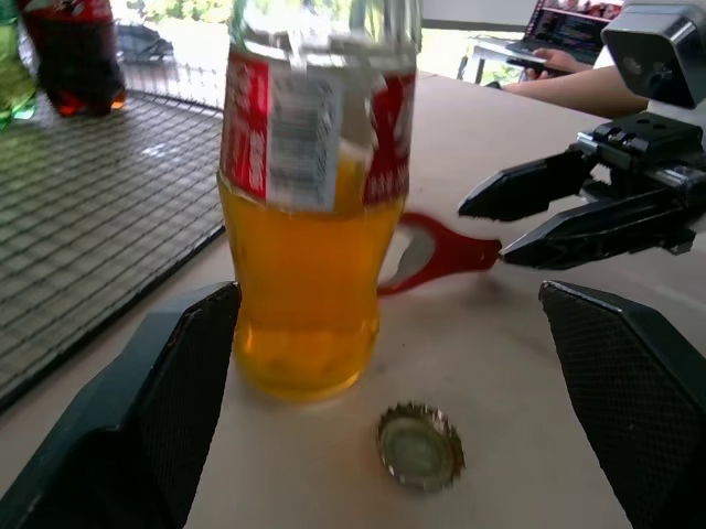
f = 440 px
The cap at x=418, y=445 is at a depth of 14.4 centimeters.
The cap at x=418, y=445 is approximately 2.8 centimeters in width.
